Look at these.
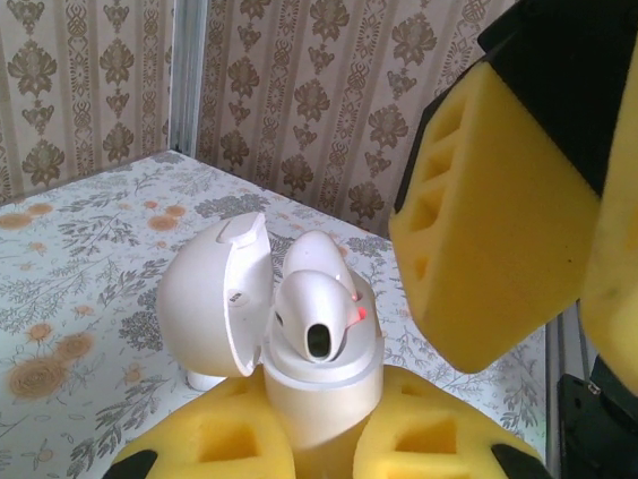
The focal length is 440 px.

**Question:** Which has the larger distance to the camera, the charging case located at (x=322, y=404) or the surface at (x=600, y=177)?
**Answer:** surface at (x=600, y=177)

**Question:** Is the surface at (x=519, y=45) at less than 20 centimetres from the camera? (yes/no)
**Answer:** yes

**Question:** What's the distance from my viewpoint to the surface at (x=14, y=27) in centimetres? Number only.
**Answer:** 54.1

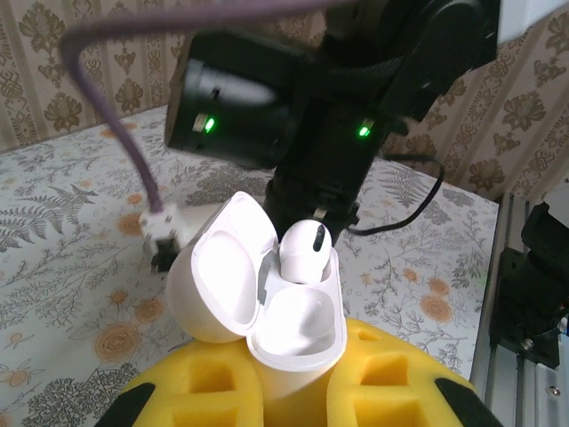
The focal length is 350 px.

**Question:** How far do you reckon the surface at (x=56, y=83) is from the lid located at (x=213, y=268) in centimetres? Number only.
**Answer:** 68.6

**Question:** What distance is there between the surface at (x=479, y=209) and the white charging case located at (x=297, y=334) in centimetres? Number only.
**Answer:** 66.0

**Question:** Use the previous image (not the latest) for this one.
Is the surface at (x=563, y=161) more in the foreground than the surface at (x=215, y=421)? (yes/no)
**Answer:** no

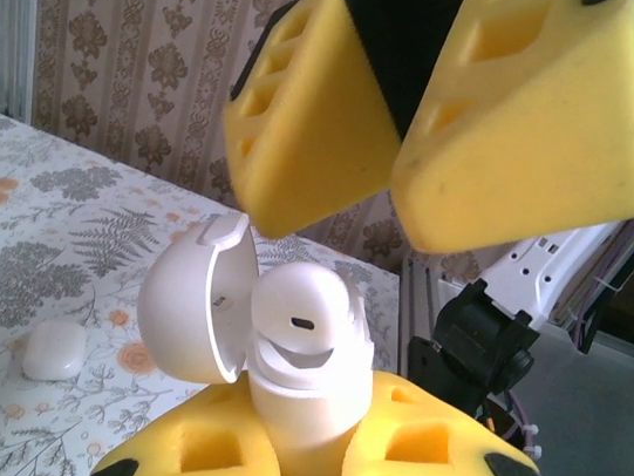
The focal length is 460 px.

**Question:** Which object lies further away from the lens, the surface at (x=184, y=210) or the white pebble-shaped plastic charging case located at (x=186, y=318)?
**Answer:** surface at (x=184, y=210)

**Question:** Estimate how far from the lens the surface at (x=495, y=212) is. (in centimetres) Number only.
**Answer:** 6.7

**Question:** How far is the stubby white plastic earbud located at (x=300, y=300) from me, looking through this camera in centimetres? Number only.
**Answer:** 7.0

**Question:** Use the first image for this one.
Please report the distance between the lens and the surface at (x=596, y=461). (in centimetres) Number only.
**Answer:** 41.3

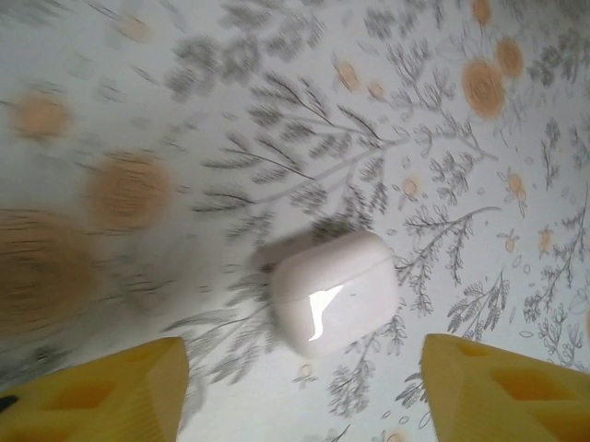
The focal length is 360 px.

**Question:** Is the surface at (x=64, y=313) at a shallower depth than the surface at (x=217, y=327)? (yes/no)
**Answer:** yes

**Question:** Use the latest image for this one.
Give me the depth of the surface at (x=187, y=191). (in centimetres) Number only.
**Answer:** 14.3

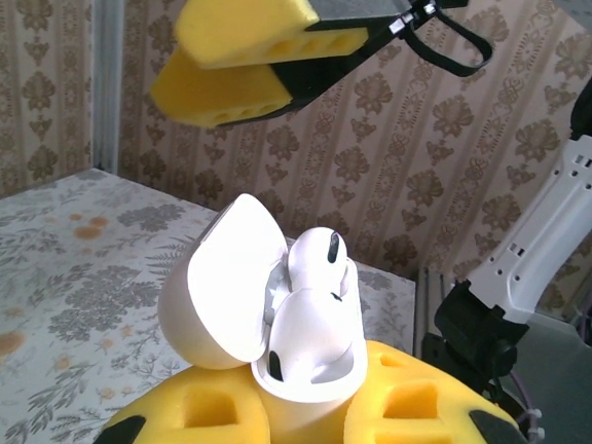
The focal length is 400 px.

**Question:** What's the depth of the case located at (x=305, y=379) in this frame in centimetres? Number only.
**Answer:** 7.2

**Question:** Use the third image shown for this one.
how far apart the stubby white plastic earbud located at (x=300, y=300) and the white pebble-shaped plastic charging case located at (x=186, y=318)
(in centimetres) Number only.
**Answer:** 1.7

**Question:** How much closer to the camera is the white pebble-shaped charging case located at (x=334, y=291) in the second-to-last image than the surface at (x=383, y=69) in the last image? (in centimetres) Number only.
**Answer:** 53.7

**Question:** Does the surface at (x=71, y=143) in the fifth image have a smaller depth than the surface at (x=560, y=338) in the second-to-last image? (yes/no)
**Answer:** no

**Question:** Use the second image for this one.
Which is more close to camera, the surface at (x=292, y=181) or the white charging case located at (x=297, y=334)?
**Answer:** white charging case located at (x=297, y=334)

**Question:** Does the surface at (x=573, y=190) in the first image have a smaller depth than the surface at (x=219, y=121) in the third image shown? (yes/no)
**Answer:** yes

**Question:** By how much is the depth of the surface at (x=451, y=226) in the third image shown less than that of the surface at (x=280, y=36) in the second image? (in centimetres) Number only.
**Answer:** 11.8

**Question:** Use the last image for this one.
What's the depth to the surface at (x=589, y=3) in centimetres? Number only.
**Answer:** 26.9

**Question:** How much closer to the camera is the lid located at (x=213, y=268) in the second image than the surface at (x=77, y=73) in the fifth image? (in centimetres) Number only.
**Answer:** 70.5

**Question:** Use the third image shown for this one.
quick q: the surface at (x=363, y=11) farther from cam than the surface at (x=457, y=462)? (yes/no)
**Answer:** yes

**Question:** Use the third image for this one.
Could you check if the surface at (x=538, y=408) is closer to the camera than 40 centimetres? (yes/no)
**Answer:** no

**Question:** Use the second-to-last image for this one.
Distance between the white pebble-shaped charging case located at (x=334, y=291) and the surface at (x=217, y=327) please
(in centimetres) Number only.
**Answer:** 4.9

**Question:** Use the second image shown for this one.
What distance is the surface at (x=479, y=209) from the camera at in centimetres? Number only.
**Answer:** 63.5

